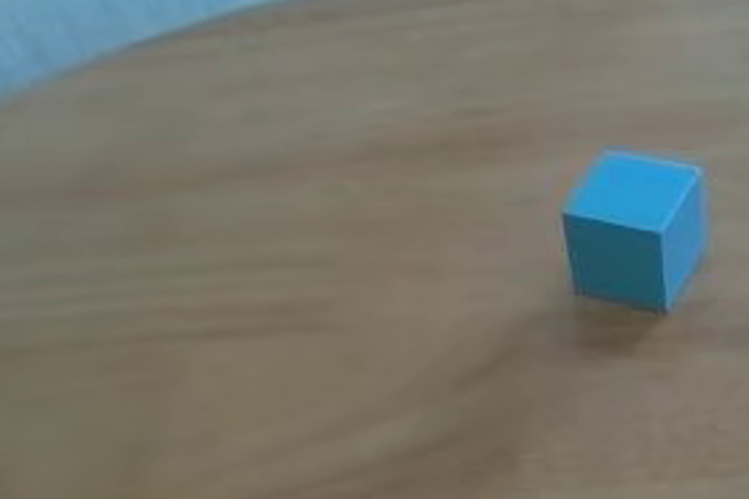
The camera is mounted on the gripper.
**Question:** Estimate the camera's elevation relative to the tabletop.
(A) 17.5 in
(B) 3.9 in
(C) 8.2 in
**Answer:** (C)

